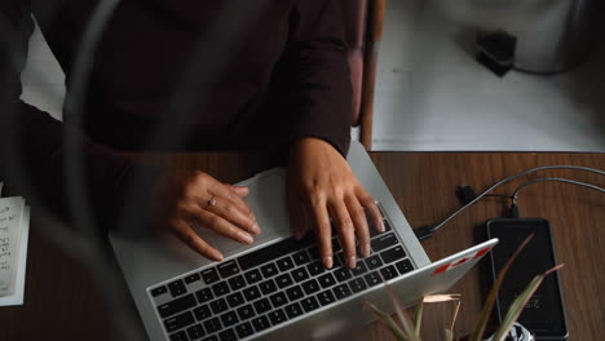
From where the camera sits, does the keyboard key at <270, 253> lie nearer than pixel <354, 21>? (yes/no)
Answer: yes
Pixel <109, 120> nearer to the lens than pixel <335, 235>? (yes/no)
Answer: no
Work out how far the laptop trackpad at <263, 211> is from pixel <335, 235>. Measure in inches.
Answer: about 3.5in
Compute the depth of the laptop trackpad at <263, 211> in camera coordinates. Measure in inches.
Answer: about 44.1in
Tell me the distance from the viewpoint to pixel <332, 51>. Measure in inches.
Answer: about 49.9in
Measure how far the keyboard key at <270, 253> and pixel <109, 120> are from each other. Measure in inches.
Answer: about 12.8in
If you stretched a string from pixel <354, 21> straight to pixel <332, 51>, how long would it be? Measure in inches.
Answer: about 2.4in
